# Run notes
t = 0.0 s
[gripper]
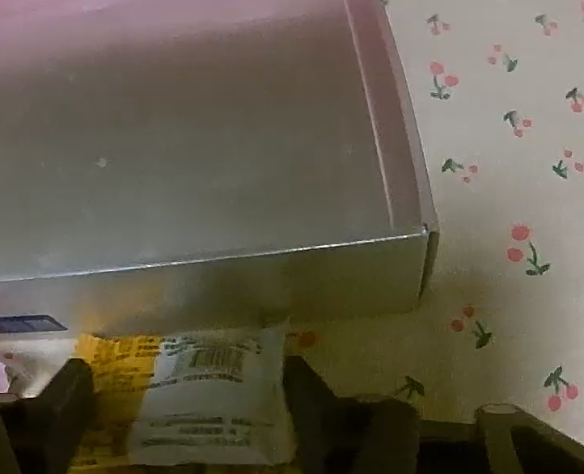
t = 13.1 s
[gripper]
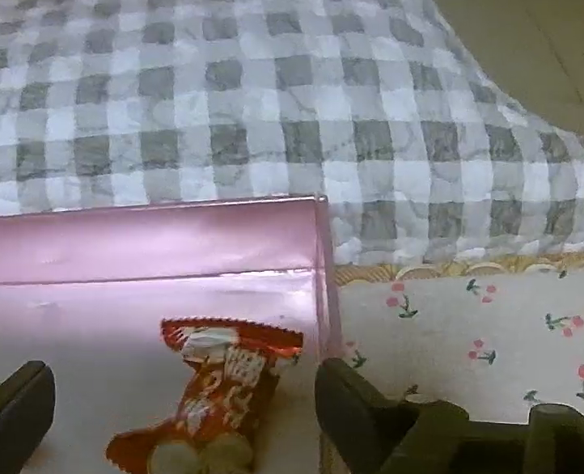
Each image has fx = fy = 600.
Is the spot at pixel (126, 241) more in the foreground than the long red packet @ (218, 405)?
no
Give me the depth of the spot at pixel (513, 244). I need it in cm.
27.1 cm
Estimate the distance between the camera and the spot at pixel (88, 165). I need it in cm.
25.7 cm
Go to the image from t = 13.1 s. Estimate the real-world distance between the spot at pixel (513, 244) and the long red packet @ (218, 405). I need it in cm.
15.8 cm
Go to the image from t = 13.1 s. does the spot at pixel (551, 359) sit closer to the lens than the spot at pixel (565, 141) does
yes
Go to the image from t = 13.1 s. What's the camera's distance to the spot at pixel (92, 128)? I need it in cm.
25.9 cm
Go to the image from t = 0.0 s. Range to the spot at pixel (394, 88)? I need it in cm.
17.2 cm
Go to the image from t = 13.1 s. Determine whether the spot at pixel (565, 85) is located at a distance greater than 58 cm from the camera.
yes
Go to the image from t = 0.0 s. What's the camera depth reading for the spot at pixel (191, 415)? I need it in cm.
14.8 cm
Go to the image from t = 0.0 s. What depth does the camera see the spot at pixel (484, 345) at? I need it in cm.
17.4 cm
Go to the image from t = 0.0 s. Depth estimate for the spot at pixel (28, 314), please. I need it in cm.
17.1 cm
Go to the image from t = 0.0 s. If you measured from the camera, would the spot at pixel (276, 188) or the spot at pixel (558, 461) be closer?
the spot at pixel (558, 461)
